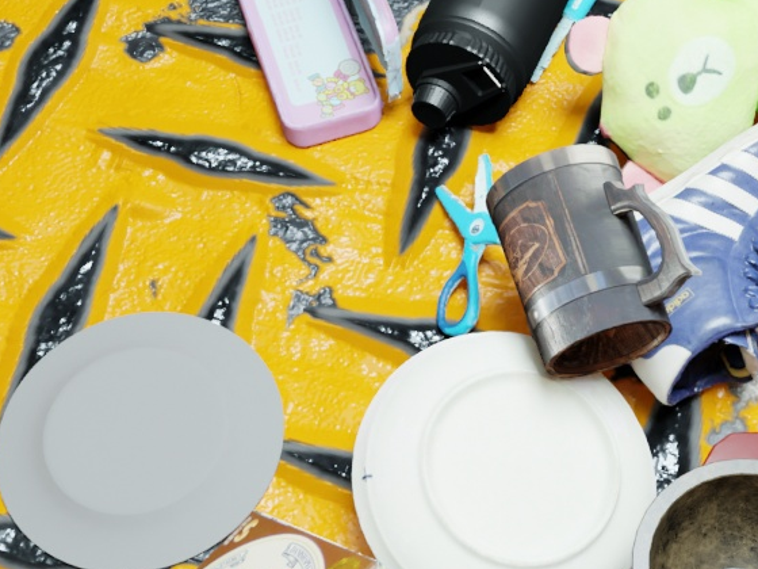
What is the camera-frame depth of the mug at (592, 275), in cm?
68.9
